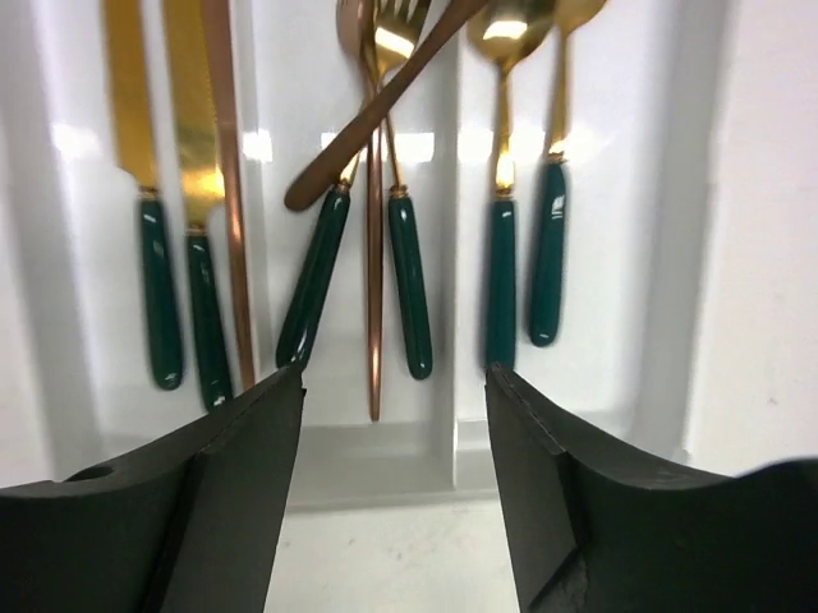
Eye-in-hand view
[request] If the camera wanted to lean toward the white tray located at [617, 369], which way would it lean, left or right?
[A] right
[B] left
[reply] A
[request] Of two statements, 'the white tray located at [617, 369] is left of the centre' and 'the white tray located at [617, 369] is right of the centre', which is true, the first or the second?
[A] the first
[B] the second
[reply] B
